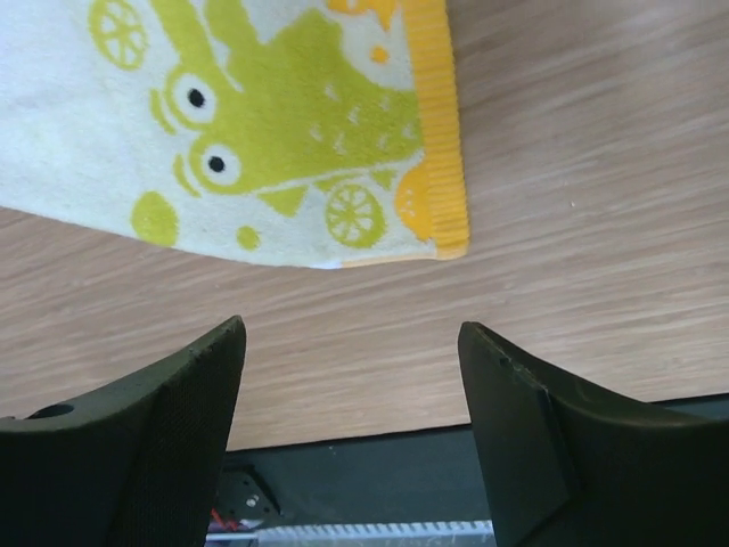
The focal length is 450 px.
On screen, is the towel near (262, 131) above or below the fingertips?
The towel near (262, 131) appears above the fingertips in the image.
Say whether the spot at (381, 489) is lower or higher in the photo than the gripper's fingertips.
In the photo, the spot at (381, 489) appears lower than the gripper's fingertips.
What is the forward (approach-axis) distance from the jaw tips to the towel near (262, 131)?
Still 12.7 cm.
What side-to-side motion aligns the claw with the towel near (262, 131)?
Looks like 5.0 cm to the left.
